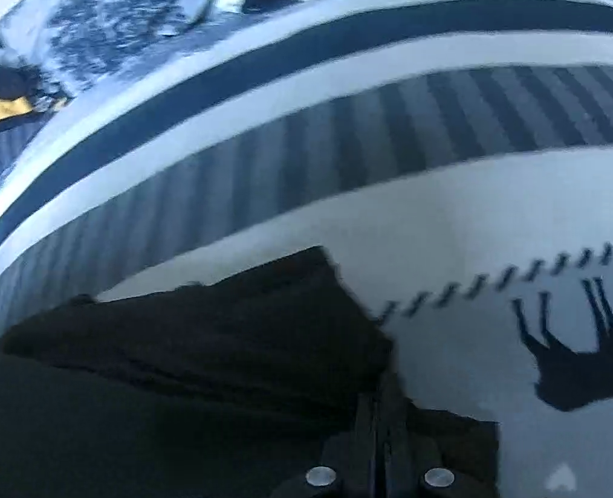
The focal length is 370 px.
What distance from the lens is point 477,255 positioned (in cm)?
16.0

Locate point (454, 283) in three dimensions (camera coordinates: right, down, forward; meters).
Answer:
(0.066, 0.015, 0.157)

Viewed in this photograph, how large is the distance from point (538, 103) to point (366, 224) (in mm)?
149

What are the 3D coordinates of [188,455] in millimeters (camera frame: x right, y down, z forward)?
(-52, 81, 131)

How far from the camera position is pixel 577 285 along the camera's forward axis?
135 mm

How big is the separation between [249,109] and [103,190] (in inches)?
6.29

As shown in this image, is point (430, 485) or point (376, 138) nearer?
point (430, 485)

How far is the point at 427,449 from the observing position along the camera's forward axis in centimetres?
8.5

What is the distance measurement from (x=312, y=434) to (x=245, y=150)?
0.652 feet

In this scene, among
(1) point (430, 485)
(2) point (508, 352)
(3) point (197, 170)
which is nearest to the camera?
(1) point (430, 485)

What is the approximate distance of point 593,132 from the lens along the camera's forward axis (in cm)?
17.6

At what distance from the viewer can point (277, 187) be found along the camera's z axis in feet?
0.746

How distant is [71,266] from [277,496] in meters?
0.295

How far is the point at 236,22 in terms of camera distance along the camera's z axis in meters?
0.434

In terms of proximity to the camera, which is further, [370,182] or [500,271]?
[370,182]

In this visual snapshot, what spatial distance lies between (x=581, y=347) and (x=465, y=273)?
0.208ft

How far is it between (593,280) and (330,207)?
14.1 centimetres

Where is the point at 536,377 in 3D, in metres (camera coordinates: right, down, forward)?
(0.092, 0.050, 0.123)

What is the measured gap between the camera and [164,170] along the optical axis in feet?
0.950

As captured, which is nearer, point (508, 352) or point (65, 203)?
point (508, 352)

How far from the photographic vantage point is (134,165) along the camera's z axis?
31.7 centimetres

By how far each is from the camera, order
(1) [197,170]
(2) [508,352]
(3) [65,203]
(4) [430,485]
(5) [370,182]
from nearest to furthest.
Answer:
(4) [430,485] → (2) [508,352] → (5) [370,182] → (1) [197,170] → (3) [65,203]

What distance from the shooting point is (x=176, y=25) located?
48.0cm
